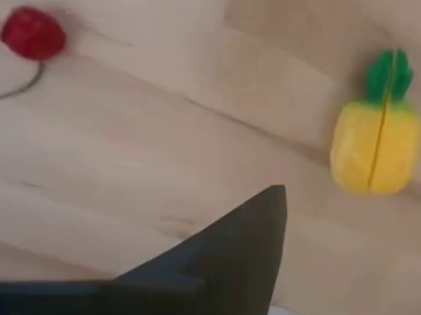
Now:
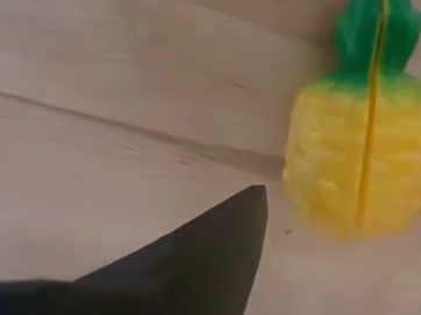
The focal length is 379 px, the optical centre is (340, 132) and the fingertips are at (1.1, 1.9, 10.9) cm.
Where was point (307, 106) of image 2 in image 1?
[348, 113]
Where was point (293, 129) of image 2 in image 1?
[338, 127]
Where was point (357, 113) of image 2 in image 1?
[374, 119]
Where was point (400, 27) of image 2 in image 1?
[401, 75]
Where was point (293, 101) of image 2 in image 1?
[339, 112]
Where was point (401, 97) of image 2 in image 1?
[400, 111]
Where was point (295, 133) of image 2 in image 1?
[339, 129]
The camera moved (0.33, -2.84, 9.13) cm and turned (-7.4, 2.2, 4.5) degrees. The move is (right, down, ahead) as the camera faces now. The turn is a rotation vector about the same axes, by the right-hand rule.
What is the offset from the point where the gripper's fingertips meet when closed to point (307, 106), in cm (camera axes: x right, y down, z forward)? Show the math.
In image 1: (348, 113)
Lens distortion: small
With the camera's turn undone = (348, 113) rotated by (7.4, -2.2, -4.5) degrees = (330, 63)
Shift in y = 63 − 106 = -43 px
Pixels from centre = 63 − 132 = -69 px
Depth = (focal length × move down − pixels from centre × move ahead) / shift = (379 × (-2.84) − (-69) × 9.13) / (-43) = (-1076.36 − (-629.97)) / (-43) = -446.39 / (-43) = 10.4 cm
Right of the camera = (x − centre x) × depth / focal length = (307 − 340) × 10.4 / 379 = -0.9 cm
Down from the camera = (y − centre y) × depth / focal length = (106 − 132) × 10.4 / 379 = -0.7 cm
Offset = (right, down, depth) − fingertips = (-0.9, -0.7, 10.4) − (1.1, 1.9, 10.9) = (-2.0, -2.6, -0.5) cm
Is that point where the fingertips would close? no
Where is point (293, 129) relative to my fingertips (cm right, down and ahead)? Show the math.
In image 1: (338, 127)
Lens distortion: small
With the camera's turn undone = (338, 127) rotated by (7.4, -2.2, -4.5) degrees = (321, 78)
Shift in y = 78 − 129 = -51 px
Pixels from centre = 78 − 132 = -54 px
Depth = (focal length × move down − pixels from centre × move ahead) / shift = (379 × (-2.84) − (-54) × 9.13) / (-51) = (-1076.36 − (-493.02)) / (-51) = -583.34 / (-51) = 11.4 cm
Right of the camera = (x − centre x) × depth / focal length = (293 − 340) × 11.4 / 379 = -1.4 cm
Down from the camera = (y − centre y) × depth / focal length = (129 − 132) × 11.4 / 379 = -0.1 cm
Offset = (right, down, depth) − fingertips = (-1.4, -0.1, 11.4) − (1.1, 1.9, 10.9) = (-2.5, -2.0, 0.5) cm
Is that point where the fingertips would close? maybe
